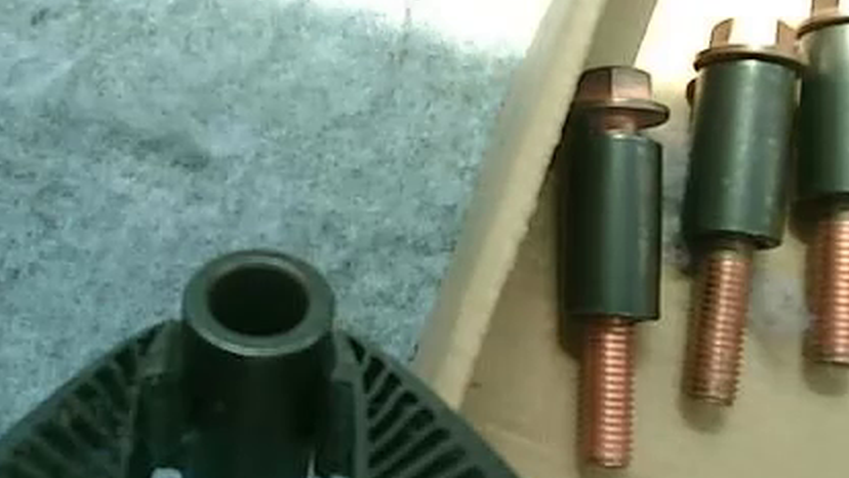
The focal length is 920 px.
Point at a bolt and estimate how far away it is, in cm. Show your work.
Location: (612, 185)
Opposite edges: (600, 466), (620, 68)
Size in pixels = √((620 − 600)² + (466 − 68)²) = 399 px
Physical size ≈ 7.5 cm
Depth = focal length × physical size ÷ size in pixels = 920 × 7.5 ÷ 399 = 17.3 cm
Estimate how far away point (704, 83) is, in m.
0.183
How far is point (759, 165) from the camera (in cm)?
17.4
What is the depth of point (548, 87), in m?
0.143
